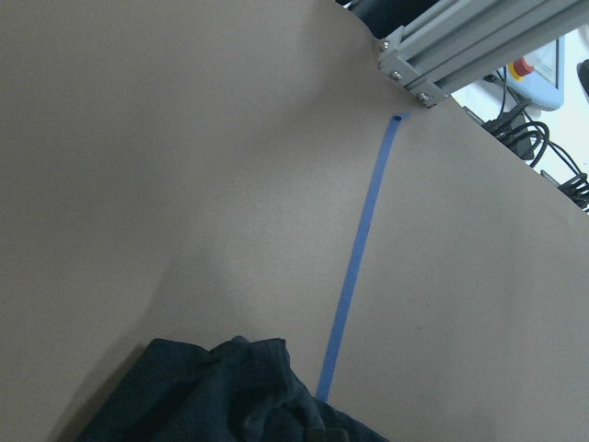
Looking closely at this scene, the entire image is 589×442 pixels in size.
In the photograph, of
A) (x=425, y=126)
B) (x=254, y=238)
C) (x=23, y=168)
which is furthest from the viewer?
(x=425, y=126)

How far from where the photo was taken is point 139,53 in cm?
26.1

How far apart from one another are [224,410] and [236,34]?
24.1 centimetres

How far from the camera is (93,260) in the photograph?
0.750 ft

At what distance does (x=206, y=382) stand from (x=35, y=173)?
139 mm

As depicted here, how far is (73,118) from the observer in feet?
0.773

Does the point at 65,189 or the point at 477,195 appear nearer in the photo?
the point at 65,189

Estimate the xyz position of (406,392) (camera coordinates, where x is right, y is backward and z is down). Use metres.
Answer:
(0.083, -0.318, 0.126)

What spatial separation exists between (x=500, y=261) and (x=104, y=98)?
359 mm

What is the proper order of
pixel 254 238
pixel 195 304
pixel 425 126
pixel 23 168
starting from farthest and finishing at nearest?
pixel 425 126 > pixel 254 238 > pixel 195 304 > pixel 23 168

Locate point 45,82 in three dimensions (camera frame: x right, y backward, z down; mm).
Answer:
(-135, -232, -77)

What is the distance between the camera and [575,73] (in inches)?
29.88

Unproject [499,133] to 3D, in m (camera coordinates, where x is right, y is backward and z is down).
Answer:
(0.259, -0.542, -0.115)

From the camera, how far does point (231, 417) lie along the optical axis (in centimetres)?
22.1

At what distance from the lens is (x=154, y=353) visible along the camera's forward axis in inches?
8.64

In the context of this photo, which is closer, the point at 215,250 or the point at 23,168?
the point at 23,168

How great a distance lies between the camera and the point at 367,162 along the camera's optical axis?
340 millimetres

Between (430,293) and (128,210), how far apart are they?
24.1cm

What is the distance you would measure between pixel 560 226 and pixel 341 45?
0.316m

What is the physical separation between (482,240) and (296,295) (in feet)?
0.677

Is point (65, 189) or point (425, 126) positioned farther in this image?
point (425, 126)

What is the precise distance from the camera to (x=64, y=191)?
0.227 metres

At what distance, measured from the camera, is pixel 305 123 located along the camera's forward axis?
315mm
